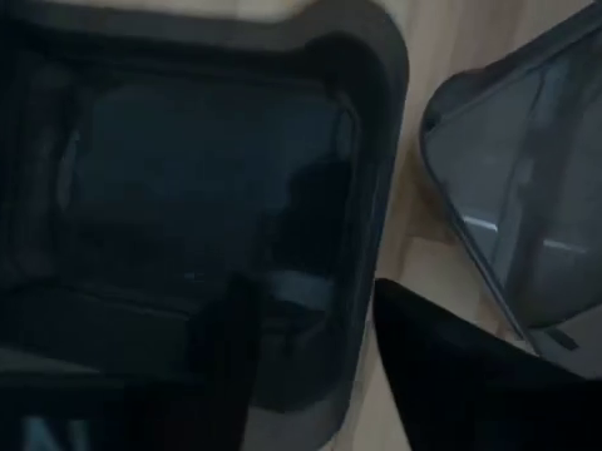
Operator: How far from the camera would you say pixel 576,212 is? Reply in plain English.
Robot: About 0.208 m.
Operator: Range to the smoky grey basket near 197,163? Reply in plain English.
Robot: The camera is 0.219 m from the smoky grey basket near 197,163.
